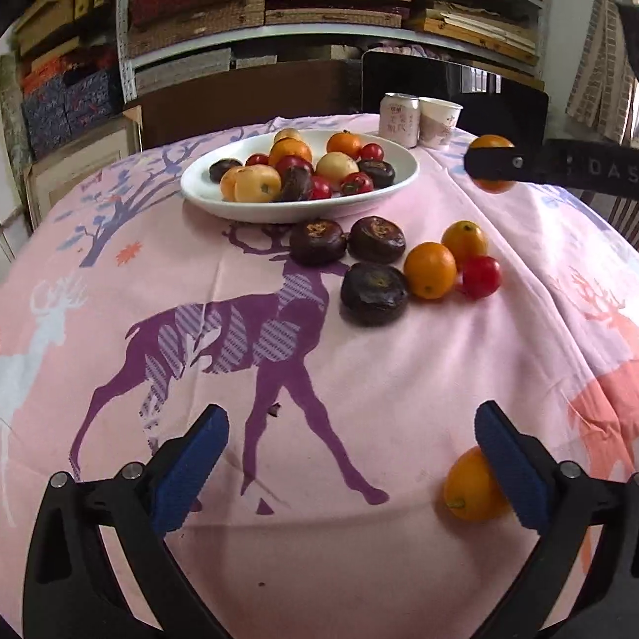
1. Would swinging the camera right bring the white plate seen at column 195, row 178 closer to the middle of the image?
no
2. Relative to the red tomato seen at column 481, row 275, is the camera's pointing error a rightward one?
no
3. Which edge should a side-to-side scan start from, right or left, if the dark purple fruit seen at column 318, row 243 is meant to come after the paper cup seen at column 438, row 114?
right
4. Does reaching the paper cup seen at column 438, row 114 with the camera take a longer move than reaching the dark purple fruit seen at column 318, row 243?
yes
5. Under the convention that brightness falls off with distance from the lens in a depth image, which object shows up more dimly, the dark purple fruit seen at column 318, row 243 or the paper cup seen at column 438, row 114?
the paper cup
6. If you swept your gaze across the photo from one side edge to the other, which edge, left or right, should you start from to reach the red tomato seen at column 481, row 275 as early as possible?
right
